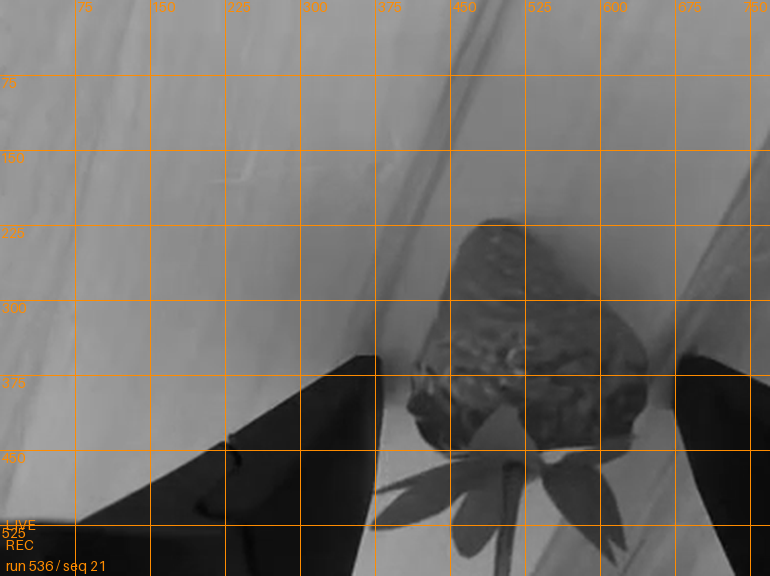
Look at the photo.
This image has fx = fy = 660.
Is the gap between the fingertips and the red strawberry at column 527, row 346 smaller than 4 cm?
Yes.
